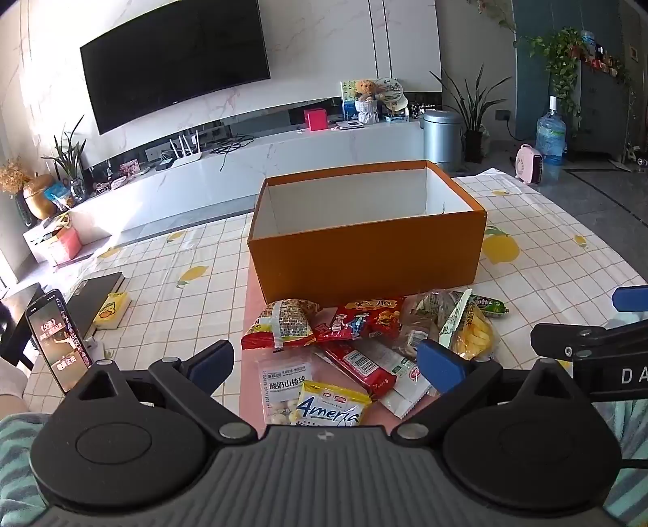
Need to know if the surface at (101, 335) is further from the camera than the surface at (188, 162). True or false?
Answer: False
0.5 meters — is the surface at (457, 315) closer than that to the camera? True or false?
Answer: True
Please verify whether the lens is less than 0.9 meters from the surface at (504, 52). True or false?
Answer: False
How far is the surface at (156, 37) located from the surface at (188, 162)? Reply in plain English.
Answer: Straight line: 0.89 meters.
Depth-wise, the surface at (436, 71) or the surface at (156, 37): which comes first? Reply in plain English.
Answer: That would be the surface at (156, 37).
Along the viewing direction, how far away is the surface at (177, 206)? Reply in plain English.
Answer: Roughly 1.74 meters from the viewpoint.
